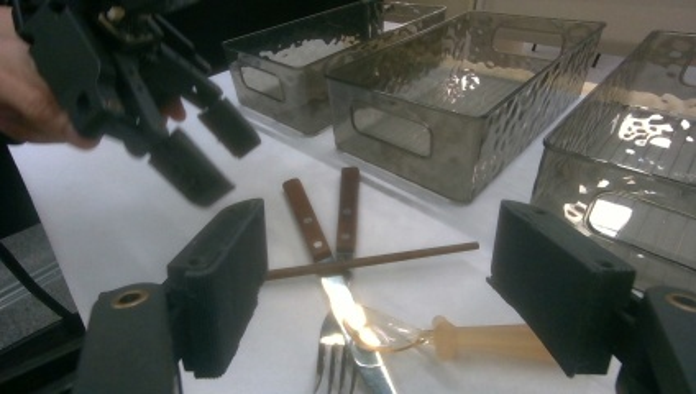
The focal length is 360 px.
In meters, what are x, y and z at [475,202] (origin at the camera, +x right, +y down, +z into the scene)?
(0.102, 0.004, 0.283)

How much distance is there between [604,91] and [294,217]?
0.841 ft

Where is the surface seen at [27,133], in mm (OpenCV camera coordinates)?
(-178, -35, 197)

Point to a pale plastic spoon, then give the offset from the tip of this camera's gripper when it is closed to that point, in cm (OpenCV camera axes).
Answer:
(483, 339), offset (6.1, 6.7, 7.1)

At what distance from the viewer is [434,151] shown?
27.0 centimetres

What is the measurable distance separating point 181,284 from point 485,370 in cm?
17.0

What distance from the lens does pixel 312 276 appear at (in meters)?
0.240

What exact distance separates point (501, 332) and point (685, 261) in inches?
4.02

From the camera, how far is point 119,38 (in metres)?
0.176

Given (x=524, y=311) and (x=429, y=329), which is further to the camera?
(x=429, y=329)

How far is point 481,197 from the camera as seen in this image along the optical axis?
0.942 feet

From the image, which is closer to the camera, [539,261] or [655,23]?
[539,261]

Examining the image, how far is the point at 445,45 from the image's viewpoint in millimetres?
439

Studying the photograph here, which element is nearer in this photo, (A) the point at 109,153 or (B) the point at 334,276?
(B) the point at 334,276

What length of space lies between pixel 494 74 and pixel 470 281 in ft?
1.133

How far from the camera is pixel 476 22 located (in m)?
0.450

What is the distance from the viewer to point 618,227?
0.646 feet

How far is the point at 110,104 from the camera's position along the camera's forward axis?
6.11 inches
